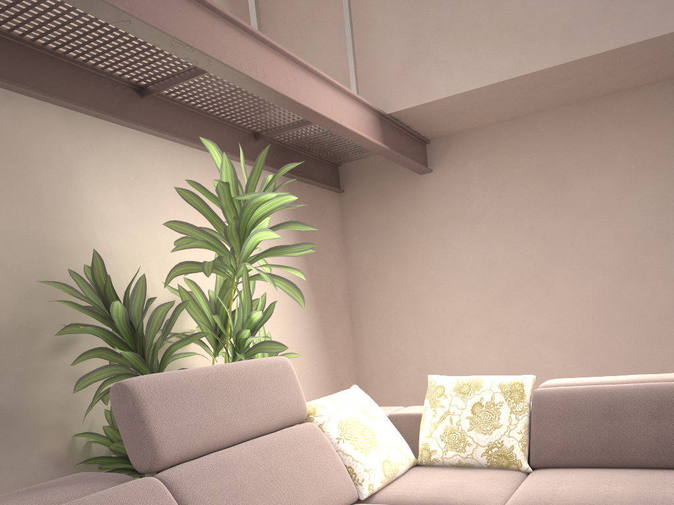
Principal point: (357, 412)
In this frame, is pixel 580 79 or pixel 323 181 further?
pixel 323 181

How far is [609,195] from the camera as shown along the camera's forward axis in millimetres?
3613

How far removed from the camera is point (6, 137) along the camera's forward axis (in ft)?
7.27

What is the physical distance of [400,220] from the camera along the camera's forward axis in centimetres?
425

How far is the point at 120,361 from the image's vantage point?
222 cm

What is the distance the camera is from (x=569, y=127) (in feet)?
12.0

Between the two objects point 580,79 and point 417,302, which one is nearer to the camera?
point 580,79

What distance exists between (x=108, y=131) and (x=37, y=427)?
1.34 m

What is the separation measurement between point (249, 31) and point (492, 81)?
56.5 inches

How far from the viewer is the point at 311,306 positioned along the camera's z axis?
4.05 m

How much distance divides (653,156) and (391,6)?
1.73 meters

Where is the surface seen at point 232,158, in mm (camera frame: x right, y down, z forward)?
(-694, -1414, 3324)

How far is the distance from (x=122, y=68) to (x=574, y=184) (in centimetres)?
261

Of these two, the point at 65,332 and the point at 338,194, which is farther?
the point at 338,194

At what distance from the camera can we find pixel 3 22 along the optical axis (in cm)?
213

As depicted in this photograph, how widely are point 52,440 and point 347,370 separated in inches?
96.1

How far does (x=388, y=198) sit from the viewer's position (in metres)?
4.27

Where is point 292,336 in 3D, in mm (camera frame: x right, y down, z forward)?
(-417, -483, 3847)

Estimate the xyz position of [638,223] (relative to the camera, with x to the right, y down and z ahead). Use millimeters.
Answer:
(1685, -1125, 3570)

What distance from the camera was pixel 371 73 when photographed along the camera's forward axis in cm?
347

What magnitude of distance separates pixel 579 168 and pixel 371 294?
1612 millimetres

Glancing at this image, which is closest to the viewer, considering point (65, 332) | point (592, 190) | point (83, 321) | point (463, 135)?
point (65, 332)

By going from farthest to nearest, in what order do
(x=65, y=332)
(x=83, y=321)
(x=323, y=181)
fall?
1. (x=323, y=181)
2. (x=83, y=321)
3. (x=65, y=332)
